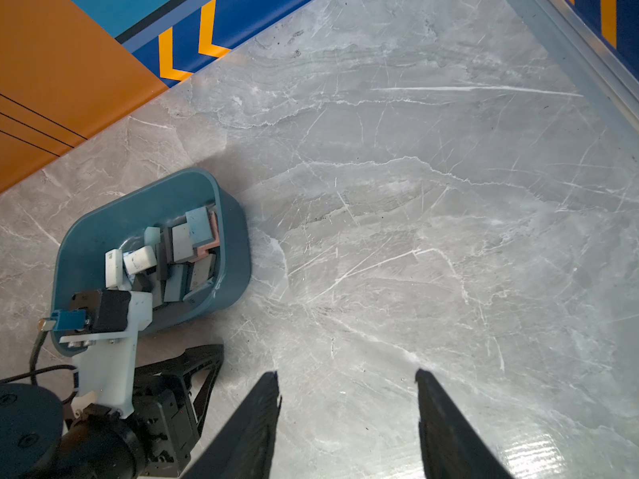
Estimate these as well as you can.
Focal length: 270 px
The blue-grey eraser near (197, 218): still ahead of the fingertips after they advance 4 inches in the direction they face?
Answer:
yes
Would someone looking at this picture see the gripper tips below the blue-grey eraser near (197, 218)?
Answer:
Yes.
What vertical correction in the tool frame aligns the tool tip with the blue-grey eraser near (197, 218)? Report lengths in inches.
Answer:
In gripper coordinates, the vertical correction needed to align with the blue-grey eraser near (197, 218) is 2 inches down.
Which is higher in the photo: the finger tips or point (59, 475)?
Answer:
In the photo, the finger tips appear higher than point (59, 475).
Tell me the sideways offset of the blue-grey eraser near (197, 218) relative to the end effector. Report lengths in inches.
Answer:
Roughly 7 inches left for the blue-grey eraser near (197, 218).
